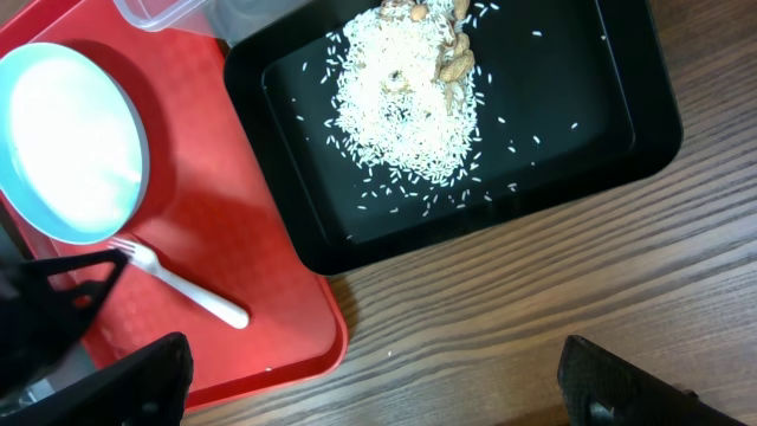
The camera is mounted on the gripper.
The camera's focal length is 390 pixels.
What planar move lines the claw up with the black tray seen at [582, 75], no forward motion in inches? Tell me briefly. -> I'd say 5.6 inches to the right and 1.9 inches up.
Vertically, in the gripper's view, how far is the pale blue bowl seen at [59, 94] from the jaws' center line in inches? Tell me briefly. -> Estimate: 0.9 inches up.
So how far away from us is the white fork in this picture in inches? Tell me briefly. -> Looks like 14.9 inches.
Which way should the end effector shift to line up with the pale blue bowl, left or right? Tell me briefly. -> Looks like left.
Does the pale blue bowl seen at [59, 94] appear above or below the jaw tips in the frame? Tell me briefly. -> In the frame, the pale blue bowl seen at [59, 94] is above the jaw tips.
